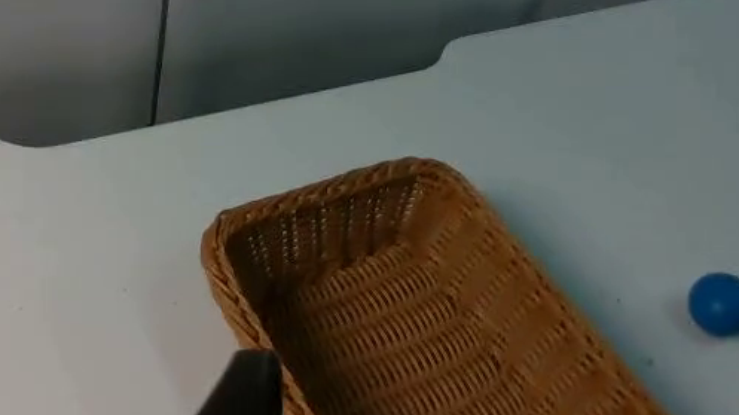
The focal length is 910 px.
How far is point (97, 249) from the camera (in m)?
0.59
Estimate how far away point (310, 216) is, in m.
0.58
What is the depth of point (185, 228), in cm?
62.0
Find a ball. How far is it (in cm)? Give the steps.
Position in the image: (721, 304)
Edge pixels: (722, 272), (722, 338)
Span in pixels = 338 − 272 = 66 px
Physical span ≈ 4.5 cm
Depth = focal length × physical span / span in pixels = 910 × 4.5 / 66 = 62.0 cm
